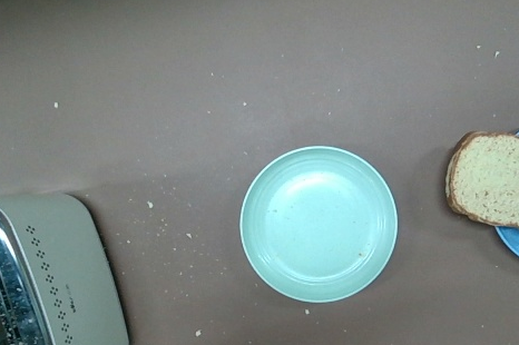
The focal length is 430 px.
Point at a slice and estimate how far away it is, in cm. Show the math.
Location: (503, 176)
Edge pixels: (495, 225), (516, 136)
Size in pixels = sqrt((516 - 495)^2 + (225 - 136)^2) = 91 px
True size: about 10.6 cm
Distance = focal length * true size / size in pixels = 430 * 10.6 / 91 = 50.1 cm
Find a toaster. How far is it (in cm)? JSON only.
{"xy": [21, 270], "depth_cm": 40.0}
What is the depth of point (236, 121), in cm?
55.7
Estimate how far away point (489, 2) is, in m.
0.536
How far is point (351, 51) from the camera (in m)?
0.545
